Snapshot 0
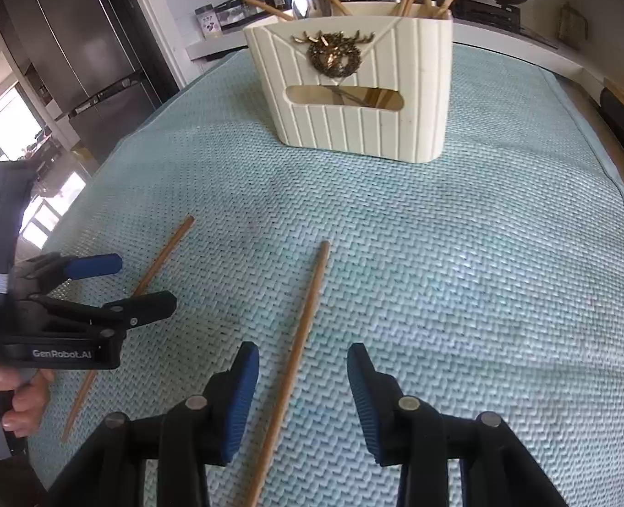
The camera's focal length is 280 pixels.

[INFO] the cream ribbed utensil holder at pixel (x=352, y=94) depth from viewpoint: 189 millimeters.
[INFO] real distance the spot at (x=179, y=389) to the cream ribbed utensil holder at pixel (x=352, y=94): 237 millimeters.
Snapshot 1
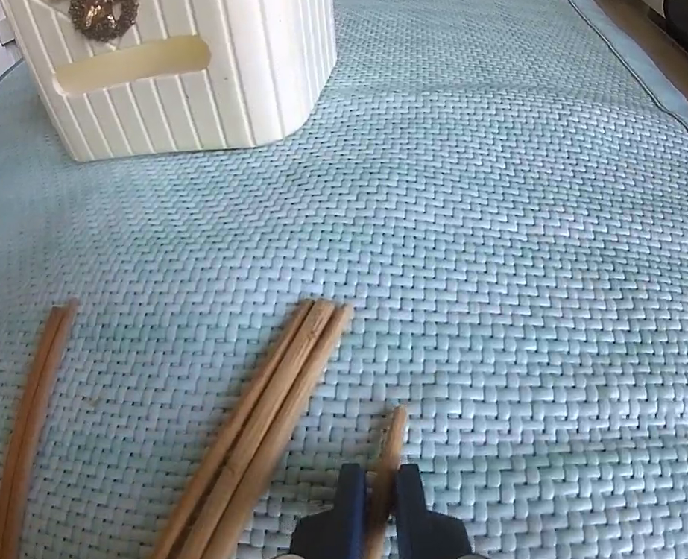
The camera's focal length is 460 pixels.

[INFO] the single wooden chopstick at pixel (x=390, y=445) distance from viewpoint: 125 millimeters.
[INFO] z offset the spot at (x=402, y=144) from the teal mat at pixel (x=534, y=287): 58 millimeters.
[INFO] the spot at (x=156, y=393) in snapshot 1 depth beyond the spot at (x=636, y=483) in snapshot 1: 35 millimeters.
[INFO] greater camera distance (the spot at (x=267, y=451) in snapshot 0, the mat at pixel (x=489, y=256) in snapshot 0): The mat at pixel (x=489, y=256) in snapshot 0.
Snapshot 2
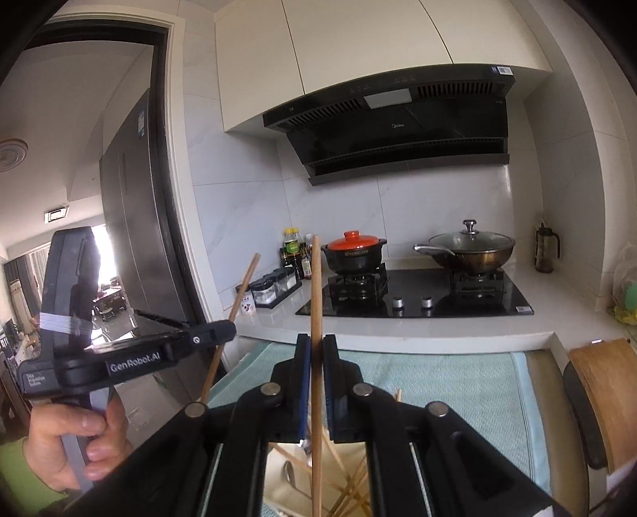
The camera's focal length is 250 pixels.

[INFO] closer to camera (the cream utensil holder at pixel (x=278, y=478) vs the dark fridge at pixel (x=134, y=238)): The cream utensil holder.
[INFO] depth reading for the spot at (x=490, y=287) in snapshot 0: 150 millimeters.
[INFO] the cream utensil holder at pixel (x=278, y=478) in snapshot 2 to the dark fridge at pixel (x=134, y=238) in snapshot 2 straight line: 1181 millimeters.
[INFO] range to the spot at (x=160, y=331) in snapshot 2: 1051 millimeters.
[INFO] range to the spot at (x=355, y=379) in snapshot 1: 141 millimeters.
